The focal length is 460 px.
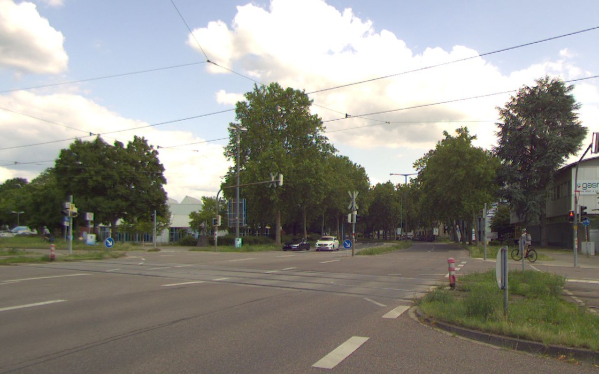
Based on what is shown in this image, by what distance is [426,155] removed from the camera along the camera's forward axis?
2403 inches

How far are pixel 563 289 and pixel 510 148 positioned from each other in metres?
40.9

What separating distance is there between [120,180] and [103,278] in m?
53.4

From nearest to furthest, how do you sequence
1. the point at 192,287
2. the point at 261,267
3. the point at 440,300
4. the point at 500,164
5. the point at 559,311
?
the point at 559,311, the point at 440,300, the point at 192,287, the point at 261,267, the point at 500,164

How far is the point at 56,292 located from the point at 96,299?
1579 millimetres

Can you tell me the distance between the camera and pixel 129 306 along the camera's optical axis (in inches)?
344

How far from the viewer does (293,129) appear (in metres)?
52.6

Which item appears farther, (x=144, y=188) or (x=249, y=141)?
(x=144, y=188)

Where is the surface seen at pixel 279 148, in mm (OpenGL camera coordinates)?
(-2033, 3831, -49958)

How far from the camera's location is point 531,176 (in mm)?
54754

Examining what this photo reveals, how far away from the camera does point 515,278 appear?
13519 millimetres

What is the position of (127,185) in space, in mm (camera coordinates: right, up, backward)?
(-19685, 21, -56724)

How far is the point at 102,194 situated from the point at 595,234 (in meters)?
52.5

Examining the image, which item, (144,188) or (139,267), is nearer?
(139,267)

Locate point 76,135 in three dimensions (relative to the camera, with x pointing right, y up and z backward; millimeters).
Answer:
(-25456, 5516, -57849)

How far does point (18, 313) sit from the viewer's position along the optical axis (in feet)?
26.7

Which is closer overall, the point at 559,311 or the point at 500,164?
the point at 559,311

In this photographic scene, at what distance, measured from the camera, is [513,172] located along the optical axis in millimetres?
47284

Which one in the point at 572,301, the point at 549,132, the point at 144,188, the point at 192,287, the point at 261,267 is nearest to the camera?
the point at 572,301

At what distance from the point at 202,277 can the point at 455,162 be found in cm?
4068

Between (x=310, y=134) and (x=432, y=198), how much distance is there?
28.7m

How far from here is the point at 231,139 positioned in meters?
53.5

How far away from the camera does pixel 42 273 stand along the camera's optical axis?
1520 cm
